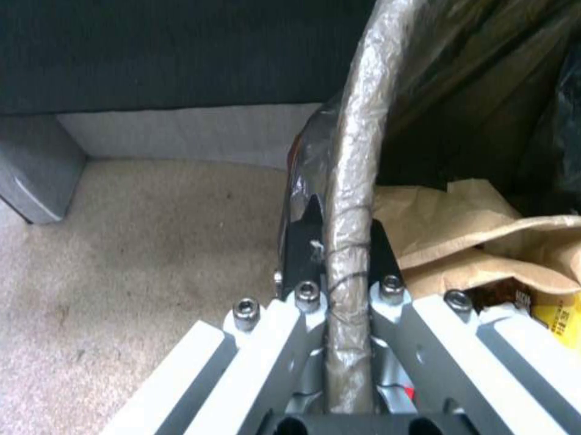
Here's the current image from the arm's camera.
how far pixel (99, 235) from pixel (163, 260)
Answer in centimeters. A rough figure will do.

13

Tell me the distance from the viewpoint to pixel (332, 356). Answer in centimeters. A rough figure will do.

9

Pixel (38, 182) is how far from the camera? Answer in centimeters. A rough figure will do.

48

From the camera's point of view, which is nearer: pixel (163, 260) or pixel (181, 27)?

pixel (181, 27)

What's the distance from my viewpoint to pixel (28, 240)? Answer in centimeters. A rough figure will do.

52

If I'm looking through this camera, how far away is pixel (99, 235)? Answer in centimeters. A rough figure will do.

51

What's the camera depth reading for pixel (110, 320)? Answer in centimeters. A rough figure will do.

45

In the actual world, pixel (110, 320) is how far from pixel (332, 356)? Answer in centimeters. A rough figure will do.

46

